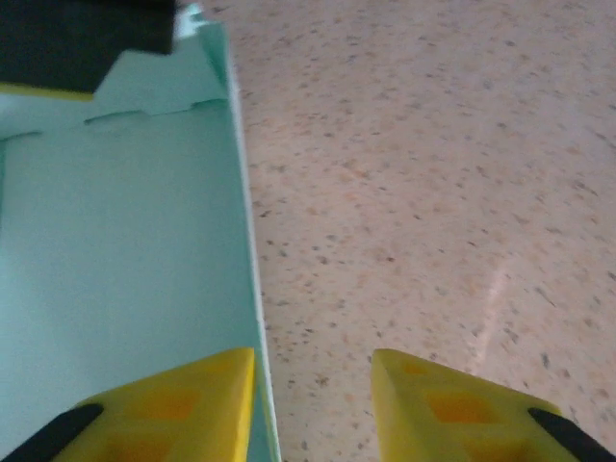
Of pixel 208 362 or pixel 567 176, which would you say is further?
pixel 567 176

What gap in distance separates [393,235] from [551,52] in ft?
0.42

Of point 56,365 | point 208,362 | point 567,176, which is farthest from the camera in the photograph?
point 567,176

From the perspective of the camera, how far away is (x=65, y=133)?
0.517 feet

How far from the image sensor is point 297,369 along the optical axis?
14.0 centimetres

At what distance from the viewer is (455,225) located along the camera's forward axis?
15.9 cm

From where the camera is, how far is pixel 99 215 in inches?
5.90

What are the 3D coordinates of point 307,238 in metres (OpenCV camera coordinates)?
(0.000, 0.003, 0.153)

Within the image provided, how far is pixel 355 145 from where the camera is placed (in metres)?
0.17

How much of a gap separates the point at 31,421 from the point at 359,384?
0.385ft

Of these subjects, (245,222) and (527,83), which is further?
(527,83)

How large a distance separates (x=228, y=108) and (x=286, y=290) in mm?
83

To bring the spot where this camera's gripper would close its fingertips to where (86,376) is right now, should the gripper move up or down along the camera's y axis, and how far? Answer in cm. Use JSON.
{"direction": "down", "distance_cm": 1.9}

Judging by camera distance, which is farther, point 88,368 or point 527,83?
point 527,83

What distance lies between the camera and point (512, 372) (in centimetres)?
14.5

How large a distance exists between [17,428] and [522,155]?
0.745ft

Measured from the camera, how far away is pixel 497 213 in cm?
16.1

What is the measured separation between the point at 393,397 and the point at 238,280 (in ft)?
0.28

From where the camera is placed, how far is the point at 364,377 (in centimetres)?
14.1

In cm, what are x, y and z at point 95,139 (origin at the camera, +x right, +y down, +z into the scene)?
(-9.0, -3.9, 15.8)

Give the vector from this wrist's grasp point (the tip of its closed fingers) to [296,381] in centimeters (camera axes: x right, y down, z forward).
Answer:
(-0.5, 2.2, 4.6)

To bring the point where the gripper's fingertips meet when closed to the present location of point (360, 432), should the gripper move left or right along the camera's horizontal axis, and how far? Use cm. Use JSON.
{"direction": "right", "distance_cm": 1.8}

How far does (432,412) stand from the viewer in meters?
0.06

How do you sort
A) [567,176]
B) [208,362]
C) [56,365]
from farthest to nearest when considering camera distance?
[567,176] → [56,365] → [208,362]

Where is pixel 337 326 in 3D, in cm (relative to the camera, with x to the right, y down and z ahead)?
(1.1, 3.7, 14.5)

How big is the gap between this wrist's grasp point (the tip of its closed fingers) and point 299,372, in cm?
5.1
